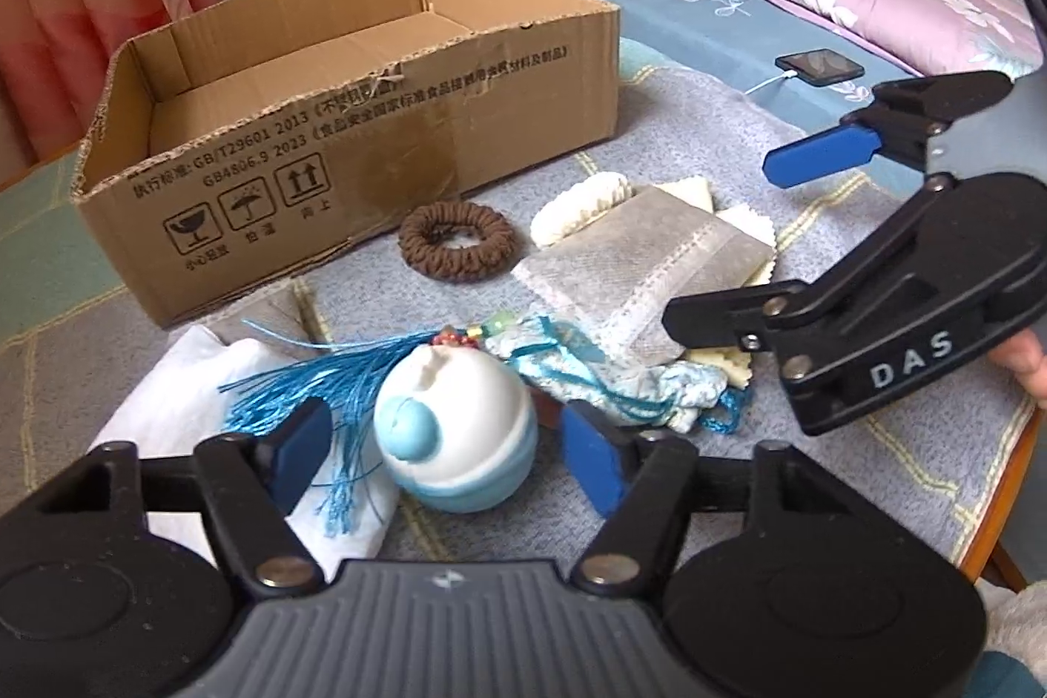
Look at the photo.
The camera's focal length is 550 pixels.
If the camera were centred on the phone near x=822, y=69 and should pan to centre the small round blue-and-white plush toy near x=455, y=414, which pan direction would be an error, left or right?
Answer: Right
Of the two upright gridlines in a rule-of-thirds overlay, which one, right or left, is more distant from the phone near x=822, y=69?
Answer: Left
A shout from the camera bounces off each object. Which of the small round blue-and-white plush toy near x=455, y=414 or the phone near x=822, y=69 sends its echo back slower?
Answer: The phone
